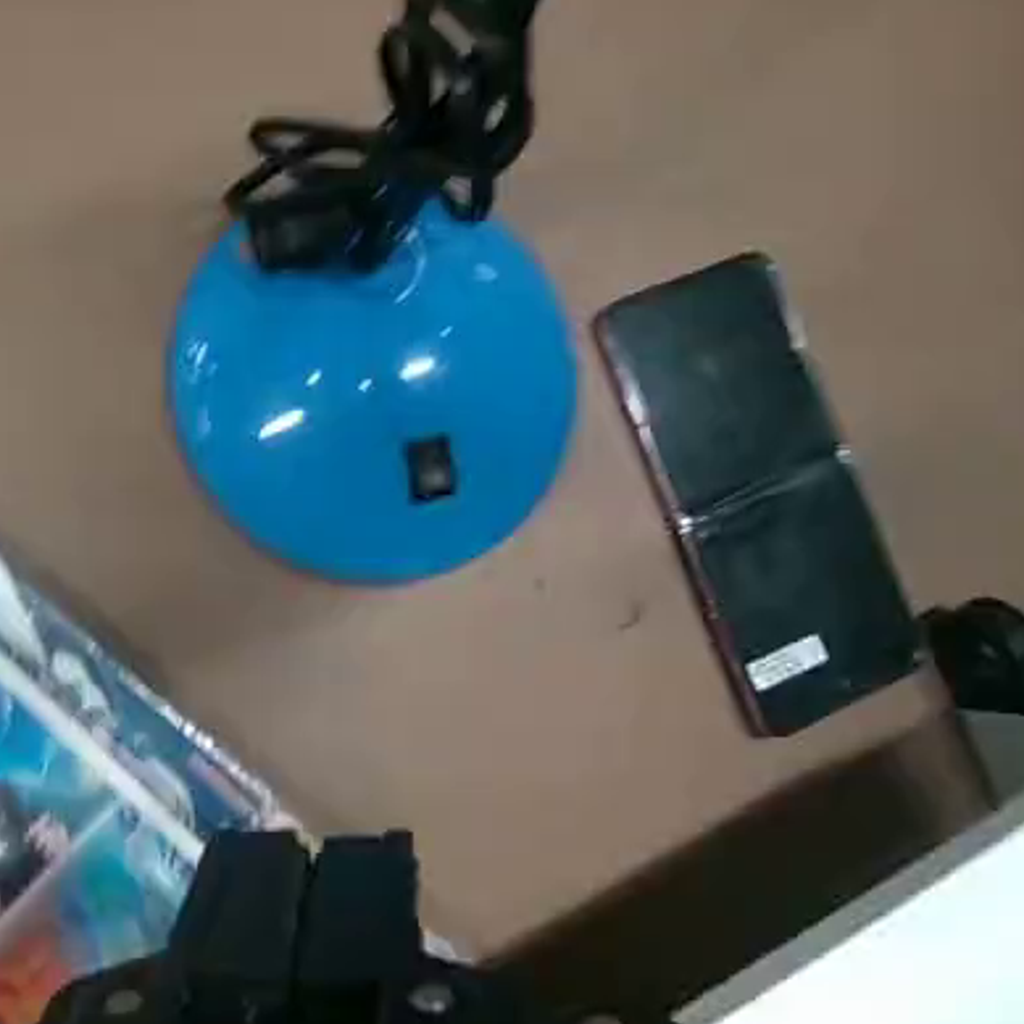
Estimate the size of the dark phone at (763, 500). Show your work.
Real size ≈ 16.6 cm
Endpoints: (677, 280), (843, 704)
Size in the image = √((843 − 677)² + (704 − 280)²) = 455 px
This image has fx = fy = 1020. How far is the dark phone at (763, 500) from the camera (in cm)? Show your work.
Depth = focal length × real size / size in the image = 1020 × 16.6 / 455 = 37.2 cm
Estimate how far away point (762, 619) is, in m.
0.368
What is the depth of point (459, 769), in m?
0.352
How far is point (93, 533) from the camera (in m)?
0.331
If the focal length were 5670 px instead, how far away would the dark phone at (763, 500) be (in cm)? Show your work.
Depth = focal length × real size / size in the image = 5670 × 16.6 / 455 = 206.9 cm
